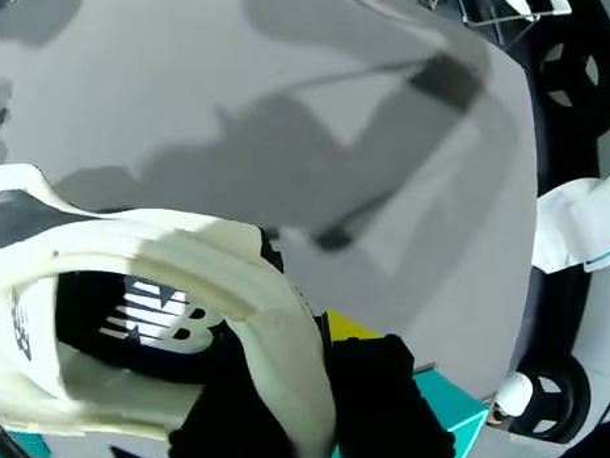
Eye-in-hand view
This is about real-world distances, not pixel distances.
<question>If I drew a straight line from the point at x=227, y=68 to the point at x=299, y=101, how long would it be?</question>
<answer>9.9 centimeters</answer>
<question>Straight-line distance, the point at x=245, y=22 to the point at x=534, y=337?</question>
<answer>274.5 centimeters</answer>
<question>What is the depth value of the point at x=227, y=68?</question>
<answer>28.5 centimeters</answer>
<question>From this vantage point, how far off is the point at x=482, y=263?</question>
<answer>40.2 centimeters</answer>
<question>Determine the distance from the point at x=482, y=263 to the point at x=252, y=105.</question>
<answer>43.0 centimeters</answer>
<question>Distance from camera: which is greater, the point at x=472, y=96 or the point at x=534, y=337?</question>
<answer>the point at x=534, y=337</answer>
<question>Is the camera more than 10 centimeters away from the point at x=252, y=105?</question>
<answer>yes</answer>
